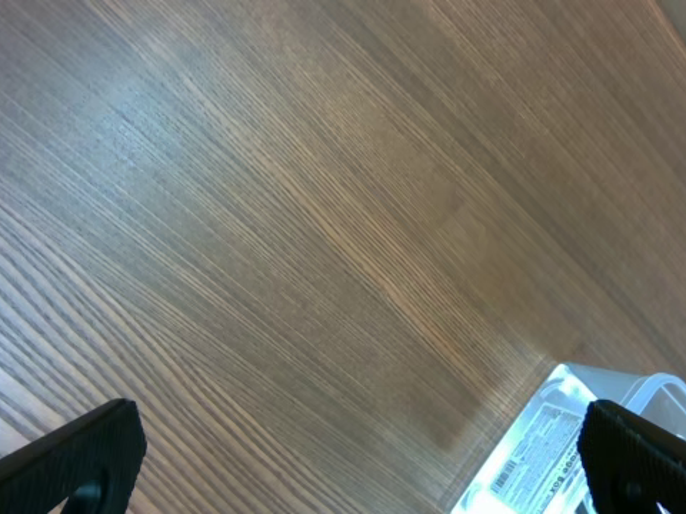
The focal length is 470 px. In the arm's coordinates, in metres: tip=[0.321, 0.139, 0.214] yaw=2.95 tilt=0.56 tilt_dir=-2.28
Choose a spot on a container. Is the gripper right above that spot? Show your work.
Container: pixel (528, 480)
Going straight down, the gripper lands at: (261, 315)
Gap right in the picture ≈ 0.173 m
Gap up in the picture ≈ -0.110 m
Picture right, in the arm's axes = (cos(yaw), sin(yaw)) = (cos(2.95), sin(2.95)) = (-0.982, 0.190)
Picture up, in the arm's axes = (-sin(yaw), cos(yaw)) = (-0.190, -0.982)
Move = gap right × picture right + gap up × picture up = 0.173 × (-0.982, 0.190) + (-0.110) × (-0.190, -0.982) = (-0.149, 0.141) m
New position = tip + move = (0.321, 0.139) + (-0.149, 0.141) = (0.172, 0.280) m
Distance to move = √((-0.149)² + 0.141²) = 0.205 m
Lined up (within 0.02 m)? 0.205 ≥ 0.02, so no
